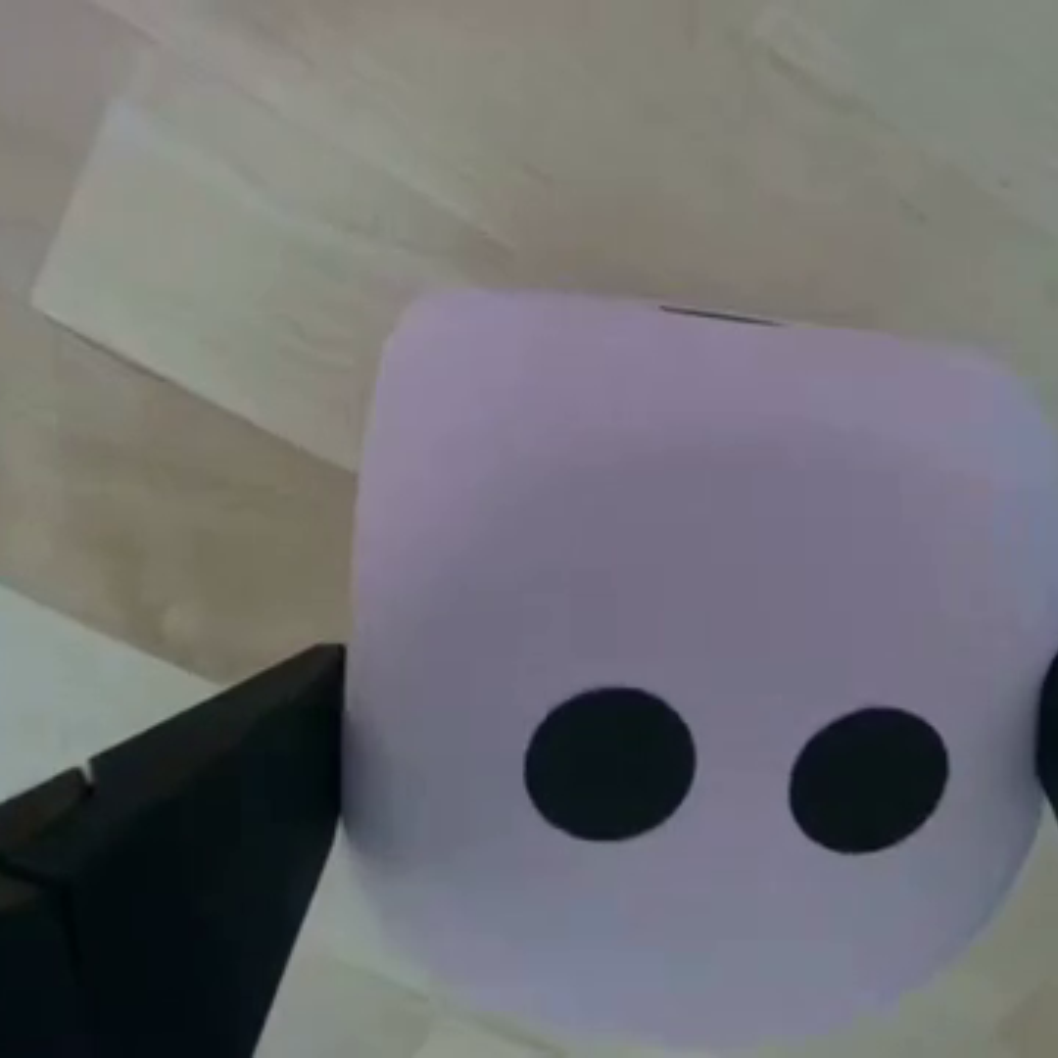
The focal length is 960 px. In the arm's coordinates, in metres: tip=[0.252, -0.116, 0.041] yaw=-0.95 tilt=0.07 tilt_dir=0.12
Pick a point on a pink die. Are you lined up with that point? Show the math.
Pink die: pixel (718, 527)
Where the gripper would land: (704, 687)
Error right in the picture: about -0.002 m
Error up in the picture: about 0.023 m
Picture right, in the arm's axes = (cos(yaw), sin(yaw)) = (cos(-0.95), sin(-0.95)) = (0.582, -0.813)
Picture up, in the arm's axes = (-sin(yaw), cos(yaw)) = (0.813, 0.582)
Move = error right * picture right + error up * picture up = -0.002 * (0.582, -0.813) + 0.023 * (0.813, 0.582) = (0.018, 0.015) m
New position = tip + move = (0.252, -0.116) + (0.018, 0.015) = (0.270, -0.101) m
Distance to move = sqrt(0.018^2 + 0.015^2) = 0.023 m
Lined up (within 0.02 m)? 0.023 >= 0.02, so no
